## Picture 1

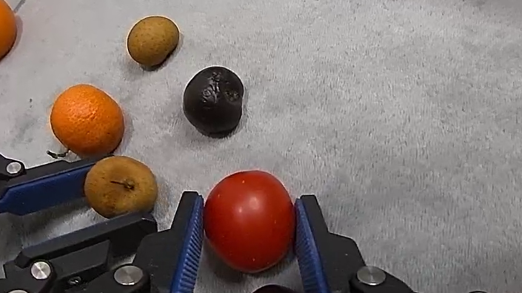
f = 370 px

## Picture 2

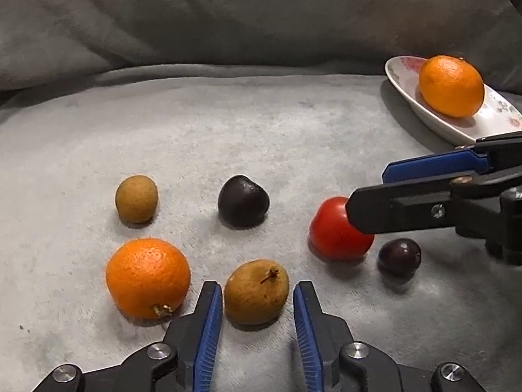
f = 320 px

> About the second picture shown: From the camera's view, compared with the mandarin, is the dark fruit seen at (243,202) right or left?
right
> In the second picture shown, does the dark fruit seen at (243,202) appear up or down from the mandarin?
up
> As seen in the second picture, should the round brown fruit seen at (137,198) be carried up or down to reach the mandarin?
down
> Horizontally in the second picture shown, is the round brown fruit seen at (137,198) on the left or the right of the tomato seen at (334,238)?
left
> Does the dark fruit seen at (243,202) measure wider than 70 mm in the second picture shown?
no
